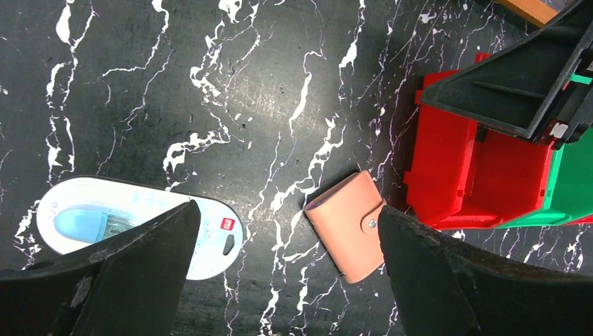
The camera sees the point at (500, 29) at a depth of 35.4 centimeters.
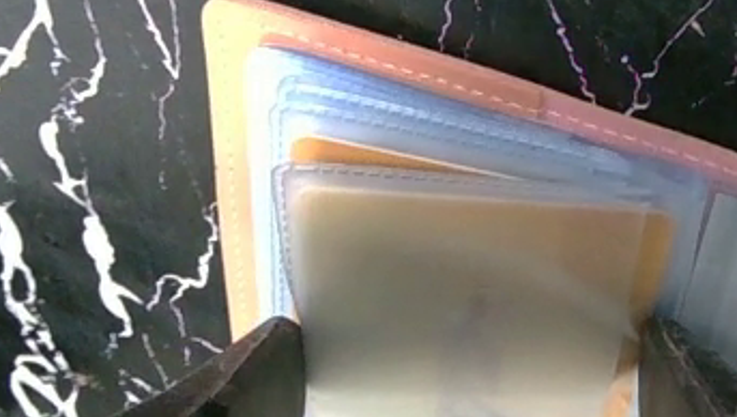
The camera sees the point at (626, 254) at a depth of 13.0 centimeters.
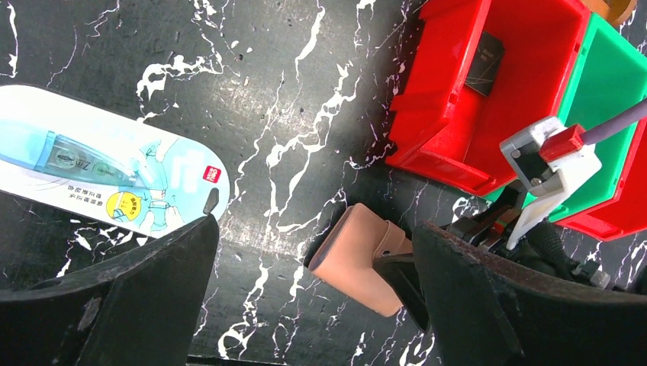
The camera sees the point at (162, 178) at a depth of 24.6 centimeters.
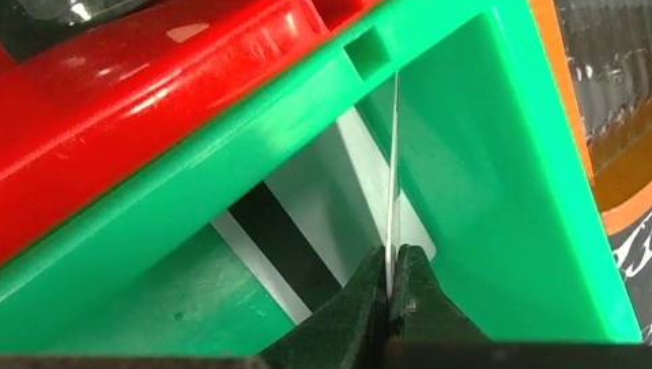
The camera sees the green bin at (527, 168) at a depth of 12.5 centimeters.
